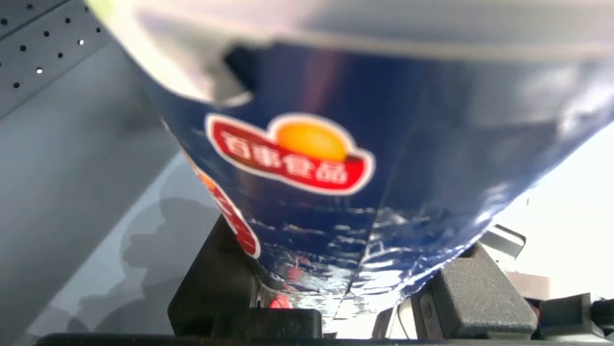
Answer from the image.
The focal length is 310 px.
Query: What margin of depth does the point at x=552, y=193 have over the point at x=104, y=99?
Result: Close to 206 mm.
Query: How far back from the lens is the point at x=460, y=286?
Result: It's about 87 mm away.
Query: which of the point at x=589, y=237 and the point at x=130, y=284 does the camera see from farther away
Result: The point at x=589, y=237 is more distant.
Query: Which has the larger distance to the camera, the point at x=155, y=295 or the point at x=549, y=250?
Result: The point at x=549, y=250 is further.
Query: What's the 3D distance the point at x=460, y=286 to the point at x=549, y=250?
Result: 446 mm
